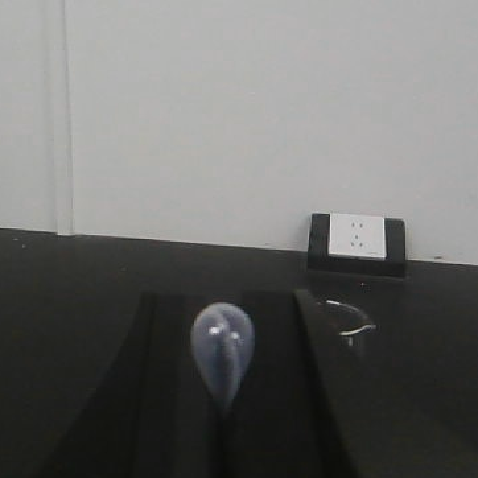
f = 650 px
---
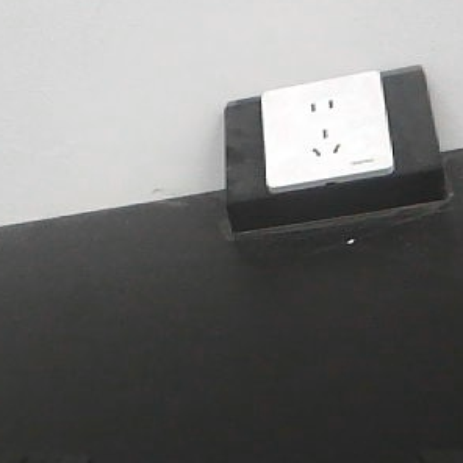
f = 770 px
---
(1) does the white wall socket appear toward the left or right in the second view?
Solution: right
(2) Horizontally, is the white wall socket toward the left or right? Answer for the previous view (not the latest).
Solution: right
